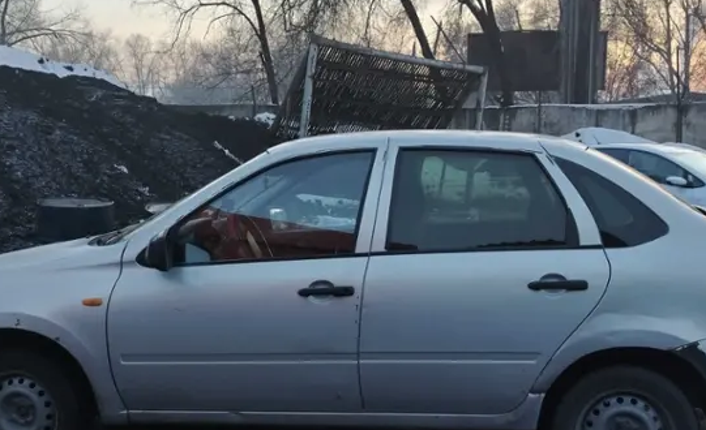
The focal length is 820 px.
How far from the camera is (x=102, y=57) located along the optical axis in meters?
76.4

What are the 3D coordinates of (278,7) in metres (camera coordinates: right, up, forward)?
(-2.17, 6.10, 24.39)

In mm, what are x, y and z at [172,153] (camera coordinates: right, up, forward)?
(-3061, 1053, 14176)

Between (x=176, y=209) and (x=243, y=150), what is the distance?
39.9ft

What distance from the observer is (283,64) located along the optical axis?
32.9 metres

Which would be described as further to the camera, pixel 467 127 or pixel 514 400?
pixel 467 127

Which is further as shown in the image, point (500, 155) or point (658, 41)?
point (658, 41)

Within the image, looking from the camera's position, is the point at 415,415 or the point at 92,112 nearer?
the point at 415,415

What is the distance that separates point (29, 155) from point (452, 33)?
838 inches

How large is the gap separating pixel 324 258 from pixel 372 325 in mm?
382

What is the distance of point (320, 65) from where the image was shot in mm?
11314

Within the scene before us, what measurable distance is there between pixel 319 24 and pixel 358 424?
21.6 m

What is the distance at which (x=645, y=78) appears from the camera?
53096mm

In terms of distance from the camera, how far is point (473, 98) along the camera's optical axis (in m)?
15.7

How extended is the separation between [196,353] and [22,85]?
41.6 ft

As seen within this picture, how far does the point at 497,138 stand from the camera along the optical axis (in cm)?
399

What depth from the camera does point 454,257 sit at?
3690 mm

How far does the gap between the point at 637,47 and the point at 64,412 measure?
33.4 metres

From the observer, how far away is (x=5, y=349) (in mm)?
4066

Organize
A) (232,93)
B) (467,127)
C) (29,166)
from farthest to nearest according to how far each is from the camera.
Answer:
(232,93) → (467,127) → (29,166)

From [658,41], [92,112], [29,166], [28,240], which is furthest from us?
[658,41]

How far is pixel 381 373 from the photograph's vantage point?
3.73m

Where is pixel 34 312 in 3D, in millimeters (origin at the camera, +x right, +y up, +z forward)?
(-1503, -460, 3940)
